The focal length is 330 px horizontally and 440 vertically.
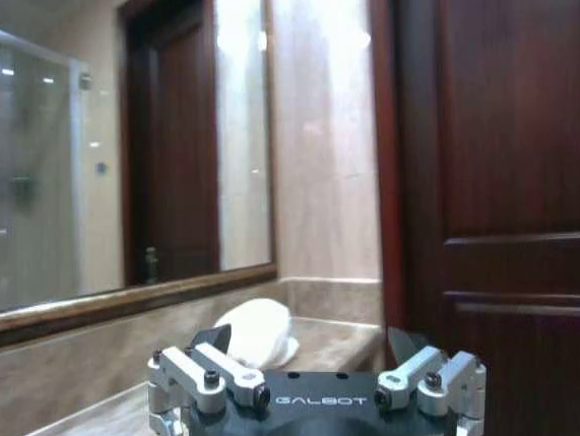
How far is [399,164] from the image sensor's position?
3.647ft

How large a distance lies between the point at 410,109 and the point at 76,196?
189.9 centimetres

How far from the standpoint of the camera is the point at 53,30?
219.1cm

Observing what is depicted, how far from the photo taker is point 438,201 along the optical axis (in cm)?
111.2

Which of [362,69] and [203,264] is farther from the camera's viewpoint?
[203,264]

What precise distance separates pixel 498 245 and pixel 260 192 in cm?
86.4

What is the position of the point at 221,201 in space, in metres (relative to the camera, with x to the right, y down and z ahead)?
(-0.301, -0.052, 1.471)

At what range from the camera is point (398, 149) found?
1.11 meters

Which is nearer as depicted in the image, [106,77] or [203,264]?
[203,264]

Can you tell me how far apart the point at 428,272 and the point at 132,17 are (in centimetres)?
174.7

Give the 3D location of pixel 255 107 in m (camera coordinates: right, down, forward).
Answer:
(-0.146, -0.349, 1.407)

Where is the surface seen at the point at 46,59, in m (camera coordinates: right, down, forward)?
(-1.432, -0.697, 1.966)

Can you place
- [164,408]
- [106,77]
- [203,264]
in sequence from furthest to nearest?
1. [106,77]
2. [203,264]
3. [164,408]

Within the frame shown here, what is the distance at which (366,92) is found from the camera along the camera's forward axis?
1.18 metres

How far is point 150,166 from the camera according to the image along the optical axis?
1837 millimetres

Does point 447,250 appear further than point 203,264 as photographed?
No

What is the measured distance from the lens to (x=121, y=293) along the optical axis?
0.71 m

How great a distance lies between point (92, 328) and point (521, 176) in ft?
3.86

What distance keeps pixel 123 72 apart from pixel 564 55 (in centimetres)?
192.2

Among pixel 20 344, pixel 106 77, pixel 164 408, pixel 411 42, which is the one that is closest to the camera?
pixel 164 408

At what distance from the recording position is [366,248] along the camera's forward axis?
114.3 centimetres

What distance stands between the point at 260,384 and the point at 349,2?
50.25 inches

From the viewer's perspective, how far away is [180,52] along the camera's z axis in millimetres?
1738
